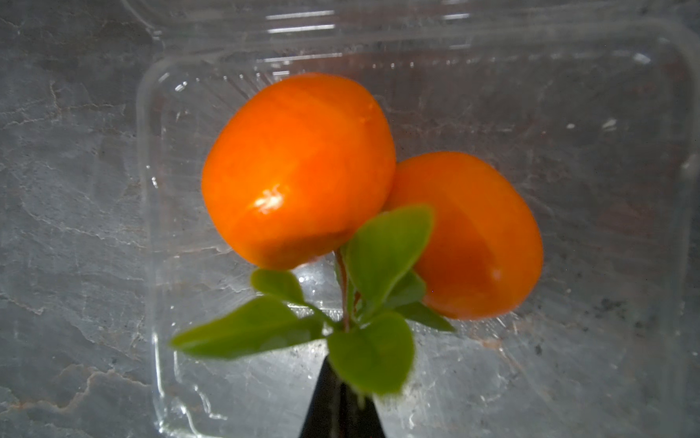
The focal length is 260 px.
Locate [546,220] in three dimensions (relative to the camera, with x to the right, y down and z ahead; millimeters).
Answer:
(94, 1, 128)

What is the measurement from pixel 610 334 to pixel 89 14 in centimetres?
30.9

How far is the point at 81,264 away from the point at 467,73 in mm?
234

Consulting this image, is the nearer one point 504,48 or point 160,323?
point 504,48

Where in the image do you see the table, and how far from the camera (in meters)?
(42, 185), 0.150 meters

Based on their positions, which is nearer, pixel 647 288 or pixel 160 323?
pixel 647 288

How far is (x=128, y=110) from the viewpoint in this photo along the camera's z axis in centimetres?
14.1

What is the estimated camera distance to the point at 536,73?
0.123m

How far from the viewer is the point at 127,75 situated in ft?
0.459

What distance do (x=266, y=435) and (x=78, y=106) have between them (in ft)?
0.669

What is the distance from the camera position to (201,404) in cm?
15.3

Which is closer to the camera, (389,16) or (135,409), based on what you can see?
(389,16)

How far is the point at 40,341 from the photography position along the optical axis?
0.160 meters

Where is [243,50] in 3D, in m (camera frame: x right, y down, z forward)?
(-0.055, -0.080, 0.133)

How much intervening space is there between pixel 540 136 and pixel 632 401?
12.9 cm

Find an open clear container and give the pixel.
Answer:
(594,226)

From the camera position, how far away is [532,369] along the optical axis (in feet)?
0.444

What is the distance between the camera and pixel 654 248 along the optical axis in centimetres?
12.6

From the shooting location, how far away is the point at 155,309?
0.494 feet
